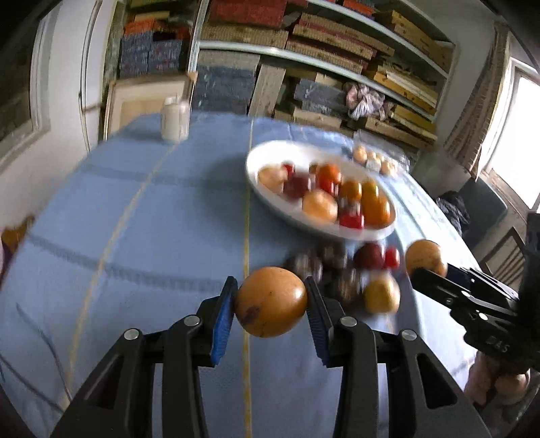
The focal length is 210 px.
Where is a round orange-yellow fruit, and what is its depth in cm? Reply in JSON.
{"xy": [270, 302], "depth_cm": 9.8}
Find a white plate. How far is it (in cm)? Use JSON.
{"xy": [270, 152], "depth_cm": 35.9}
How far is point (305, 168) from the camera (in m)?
0.393
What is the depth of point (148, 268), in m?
0.183
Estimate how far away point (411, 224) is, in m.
0.360
